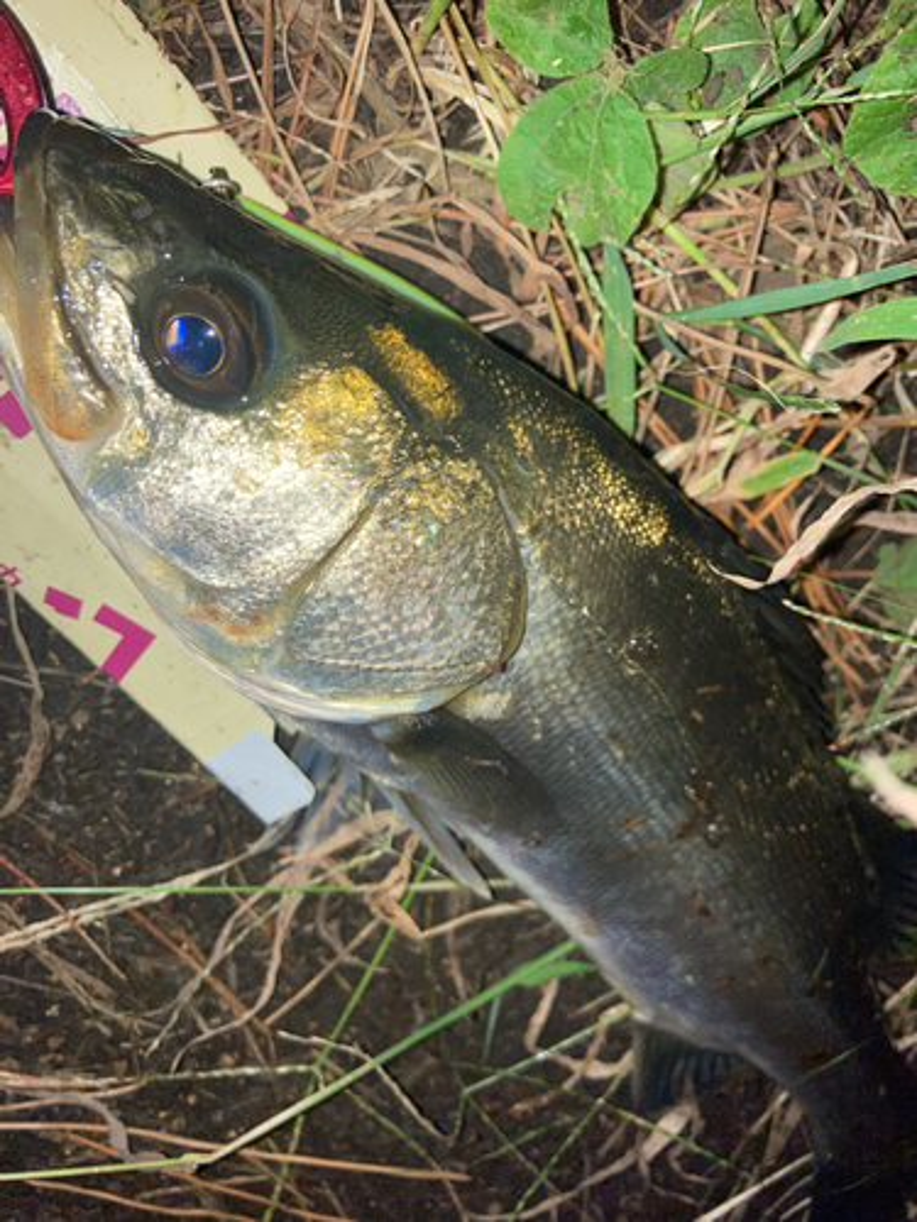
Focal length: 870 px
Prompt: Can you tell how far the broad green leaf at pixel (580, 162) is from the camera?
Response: roughly 18.7 centimeters

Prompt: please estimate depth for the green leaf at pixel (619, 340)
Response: roughly 20.4 centimeters

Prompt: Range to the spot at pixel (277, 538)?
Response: roughly 15.5 centimeters

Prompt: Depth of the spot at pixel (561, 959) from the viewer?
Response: roughly 22.9 centimeters

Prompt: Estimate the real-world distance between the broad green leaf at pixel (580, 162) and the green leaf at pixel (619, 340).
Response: roughly 3.9 centimeters

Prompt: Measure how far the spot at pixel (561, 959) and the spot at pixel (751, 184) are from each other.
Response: roughly 20.0 centimeters

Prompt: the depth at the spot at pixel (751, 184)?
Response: roughly 21.1 centimeters

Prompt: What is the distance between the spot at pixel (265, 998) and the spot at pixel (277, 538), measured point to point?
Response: roughly 13.5 centimeters

